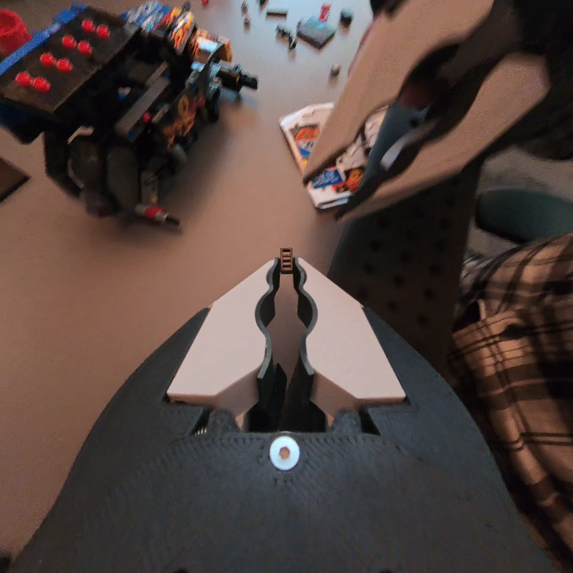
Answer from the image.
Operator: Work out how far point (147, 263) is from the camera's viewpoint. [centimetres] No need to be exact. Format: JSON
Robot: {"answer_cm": 18}
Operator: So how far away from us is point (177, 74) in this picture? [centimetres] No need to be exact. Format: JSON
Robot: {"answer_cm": 16}
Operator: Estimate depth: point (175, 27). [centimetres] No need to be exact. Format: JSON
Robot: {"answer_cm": 16}
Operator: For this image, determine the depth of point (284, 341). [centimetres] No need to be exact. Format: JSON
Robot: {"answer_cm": 18}
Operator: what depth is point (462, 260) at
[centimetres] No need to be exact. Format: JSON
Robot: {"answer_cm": 19}
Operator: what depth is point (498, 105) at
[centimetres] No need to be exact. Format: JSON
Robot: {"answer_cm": 11}
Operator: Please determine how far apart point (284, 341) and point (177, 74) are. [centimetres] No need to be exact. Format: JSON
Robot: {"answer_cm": 19}
